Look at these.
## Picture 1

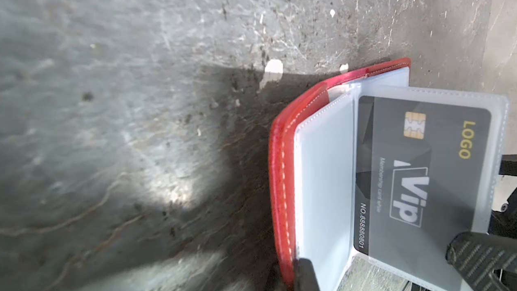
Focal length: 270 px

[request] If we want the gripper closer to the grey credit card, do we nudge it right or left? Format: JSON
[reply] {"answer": "right"}
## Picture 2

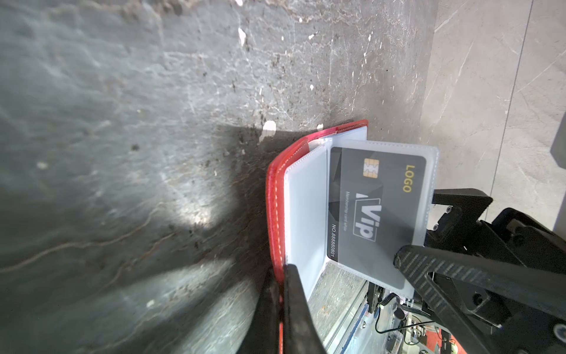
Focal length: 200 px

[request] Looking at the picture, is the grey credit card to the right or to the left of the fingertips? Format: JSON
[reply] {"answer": "right"}
